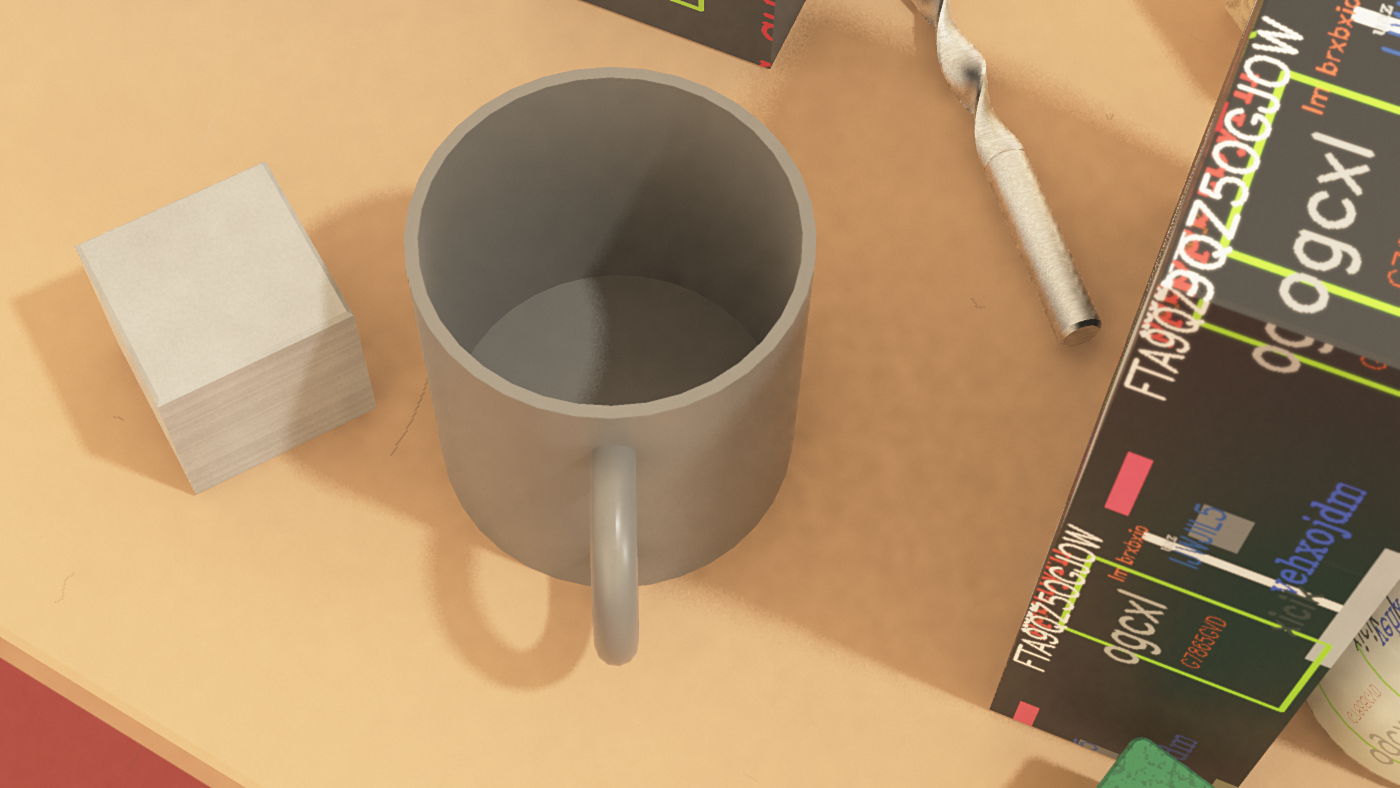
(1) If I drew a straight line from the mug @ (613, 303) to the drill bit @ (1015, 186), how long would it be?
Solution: about 4.4in
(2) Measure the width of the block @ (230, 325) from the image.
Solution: about 2.0in
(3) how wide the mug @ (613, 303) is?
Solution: about 3.5in
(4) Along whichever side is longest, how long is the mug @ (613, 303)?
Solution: about 5.0in
